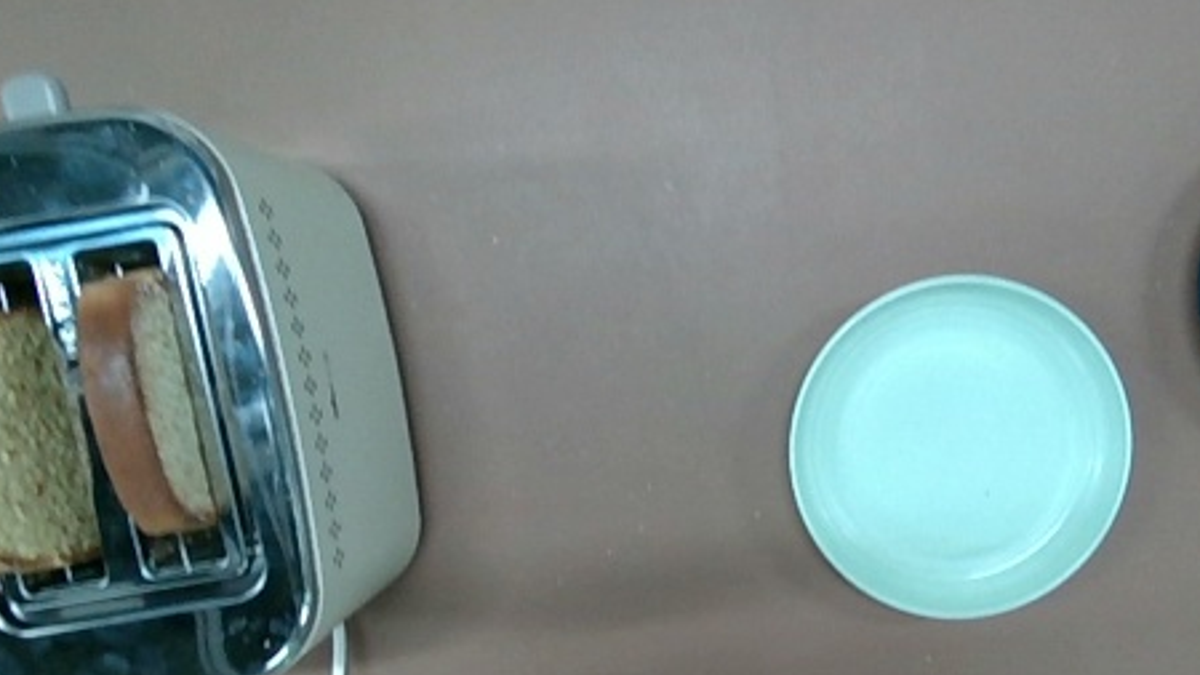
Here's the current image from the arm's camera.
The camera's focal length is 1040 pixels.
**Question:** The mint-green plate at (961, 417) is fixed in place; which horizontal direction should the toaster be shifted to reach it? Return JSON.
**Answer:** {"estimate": "right"}

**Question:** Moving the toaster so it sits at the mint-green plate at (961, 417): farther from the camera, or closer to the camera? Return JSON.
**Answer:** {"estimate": "farther"}

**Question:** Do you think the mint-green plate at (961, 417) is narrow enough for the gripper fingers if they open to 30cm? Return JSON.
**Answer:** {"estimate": true}

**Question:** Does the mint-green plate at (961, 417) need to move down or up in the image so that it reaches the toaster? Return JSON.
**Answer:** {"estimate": "up"}

